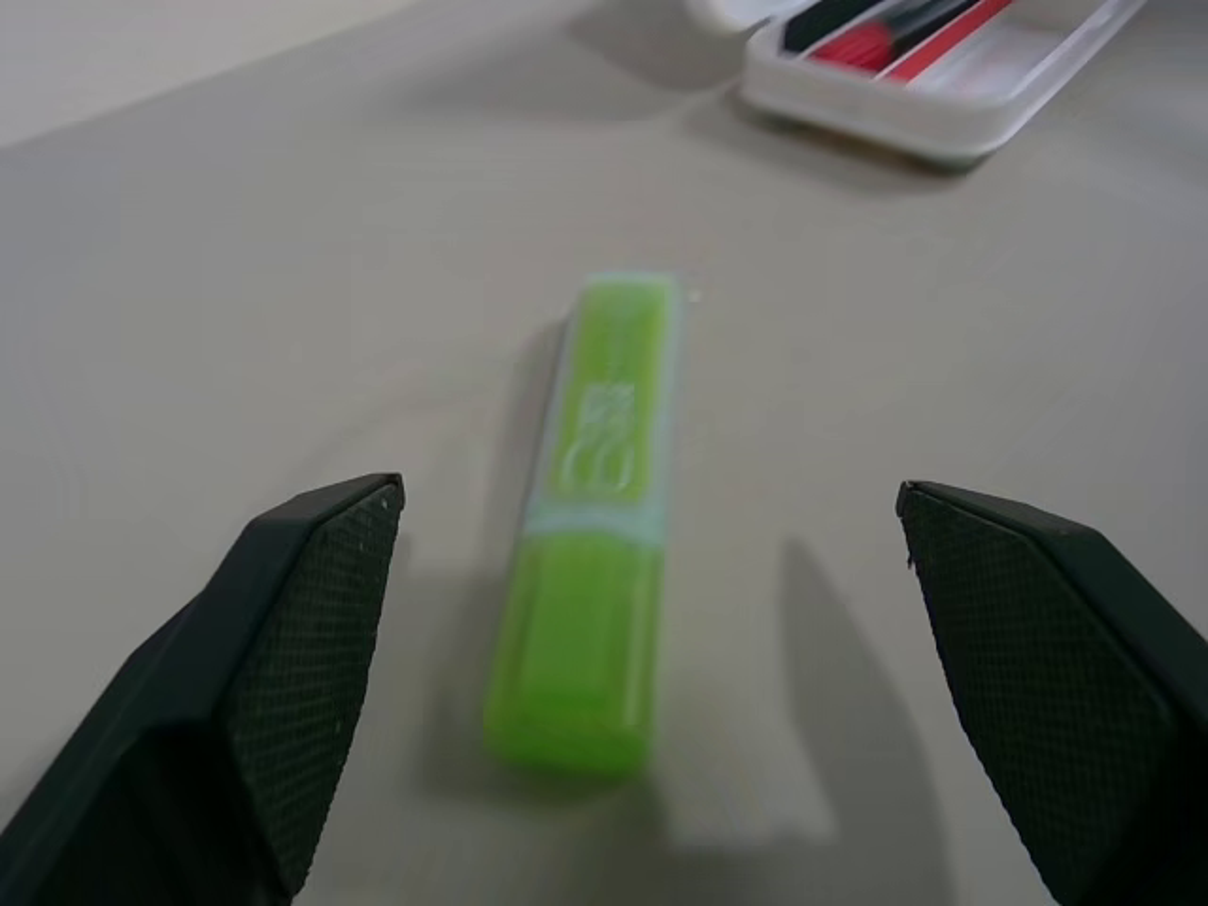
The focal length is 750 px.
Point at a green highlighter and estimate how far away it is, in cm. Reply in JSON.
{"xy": [572, 684], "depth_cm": 9.9}
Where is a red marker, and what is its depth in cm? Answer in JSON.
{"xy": [895, 33], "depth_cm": 24.6}
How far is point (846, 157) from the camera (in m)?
0.227
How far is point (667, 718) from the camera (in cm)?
11.2
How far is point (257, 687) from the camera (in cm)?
6.1
